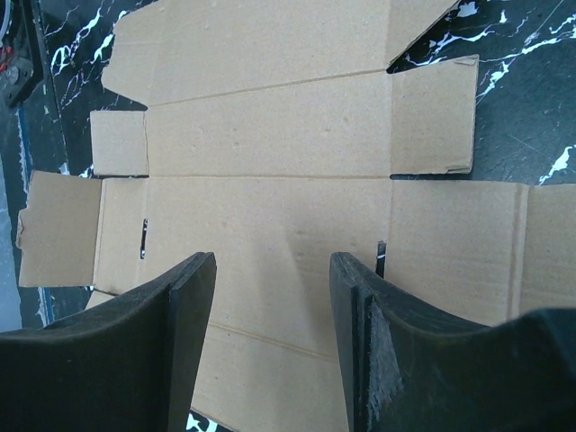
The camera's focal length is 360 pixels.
| depth reading for pixel (445,111) | 15.7 centimetres |
| 3D dist pixel (43,67) to pixel (252,177) | 31.4 centimetres |
| pixel (294,201) to pixel (111,310) straight line | 12.3 centimetres |
| pixel (111,310) or pixel (294,201) in front | pixel (111,310) |
| lens-to-pixel (252,177) distance | 21.1 centimetres |
| farther object (pixel (457,251) | pixel (43,67)) | pixel (43,67) |
